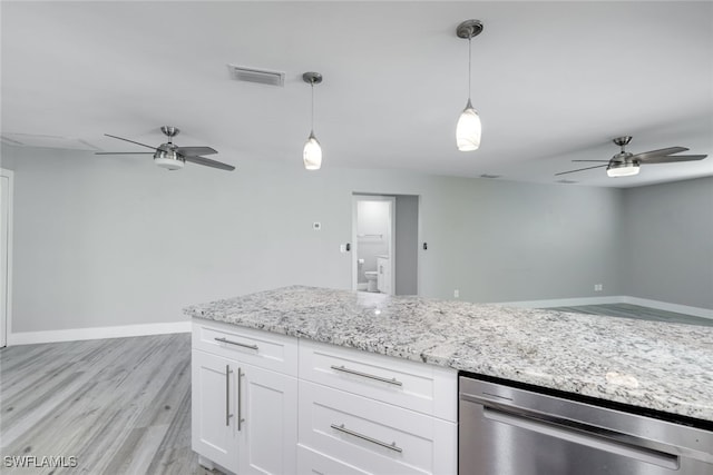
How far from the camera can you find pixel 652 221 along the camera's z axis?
20.4 feet

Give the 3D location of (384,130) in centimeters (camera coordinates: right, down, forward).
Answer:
(28, -106, 314)

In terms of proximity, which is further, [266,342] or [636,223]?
[636,223]

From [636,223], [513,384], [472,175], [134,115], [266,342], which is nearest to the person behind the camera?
[513,384]

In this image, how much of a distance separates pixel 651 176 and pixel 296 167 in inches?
228

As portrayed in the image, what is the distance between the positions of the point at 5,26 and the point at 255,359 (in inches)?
80.7

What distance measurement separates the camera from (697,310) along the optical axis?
548cm

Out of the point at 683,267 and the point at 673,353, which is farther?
the point at 683,267

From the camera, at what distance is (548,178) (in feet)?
18.6

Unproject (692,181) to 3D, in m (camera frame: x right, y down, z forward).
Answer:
(5.88, -0.98, 5.55)

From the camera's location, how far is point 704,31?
159cm

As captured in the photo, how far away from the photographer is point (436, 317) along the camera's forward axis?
165cm

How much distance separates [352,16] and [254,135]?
2.11m

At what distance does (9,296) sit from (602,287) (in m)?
9.57

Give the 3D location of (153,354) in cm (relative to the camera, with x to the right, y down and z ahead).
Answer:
(-223, 129, 348)

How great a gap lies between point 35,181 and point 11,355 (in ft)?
6.45

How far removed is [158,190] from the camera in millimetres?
4184

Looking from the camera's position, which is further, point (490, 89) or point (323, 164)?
point (323, 164)

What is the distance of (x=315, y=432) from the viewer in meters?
1.40

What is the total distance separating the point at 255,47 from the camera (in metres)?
1.73

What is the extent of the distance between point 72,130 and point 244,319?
307 centimetres

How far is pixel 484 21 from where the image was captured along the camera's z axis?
151 centimetres

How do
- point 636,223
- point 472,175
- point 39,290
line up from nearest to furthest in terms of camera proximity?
point 39,290
point 472,175
point 636,223
